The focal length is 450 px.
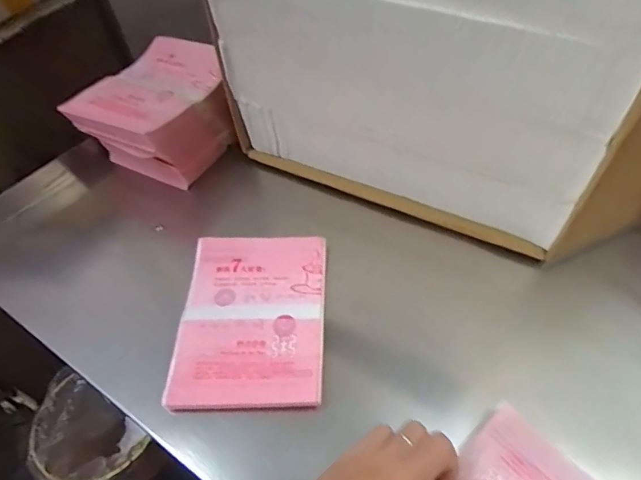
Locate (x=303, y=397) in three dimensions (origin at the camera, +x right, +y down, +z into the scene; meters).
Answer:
(-0.013, 0.123, 0.351)

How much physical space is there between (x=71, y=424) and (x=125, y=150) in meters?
0.60

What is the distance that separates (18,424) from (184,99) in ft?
3.07

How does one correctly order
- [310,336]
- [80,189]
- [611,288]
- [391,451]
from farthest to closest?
1. [80,189]
2. [611,288]
3. [310,336]
4. [391,451]

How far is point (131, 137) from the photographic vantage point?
462mm

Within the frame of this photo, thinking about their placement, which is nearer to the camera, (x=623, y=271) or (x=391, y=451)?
(x=391, y=451)

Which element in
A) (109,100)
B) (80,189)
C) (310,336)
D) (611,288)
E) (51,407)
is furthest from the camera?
(51,407)

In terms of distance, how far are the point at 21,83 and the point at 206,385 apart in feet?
1.70

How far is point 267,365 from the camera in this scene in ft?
1.22

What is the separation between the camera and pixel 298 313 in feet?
1.30

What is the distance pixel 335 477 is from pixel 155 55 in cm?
48.9

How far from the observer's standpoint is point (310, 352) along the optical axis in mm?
374

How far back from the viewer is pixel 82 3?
0.64 m

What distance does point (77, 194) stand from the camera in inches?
22.20

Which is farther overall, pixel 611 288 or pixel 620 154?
pixel 611 288

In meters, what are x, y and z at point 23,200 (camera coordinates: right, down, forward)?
(-0.330, -0.043, 0.517)

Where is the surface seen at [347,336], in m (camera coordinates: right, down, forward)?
(0.047, 0.167, 0.779)

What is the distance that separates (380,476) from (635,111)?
29.6cm

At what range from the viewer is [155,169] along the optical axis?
0.52 m

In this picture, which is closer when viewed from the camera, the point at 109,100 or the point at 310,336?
the point at 310,336

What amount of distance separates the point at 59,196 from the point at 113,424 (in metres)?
0.61

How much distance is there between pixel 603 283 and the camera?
42.7 cm

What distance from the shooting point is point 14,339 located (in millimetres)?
902
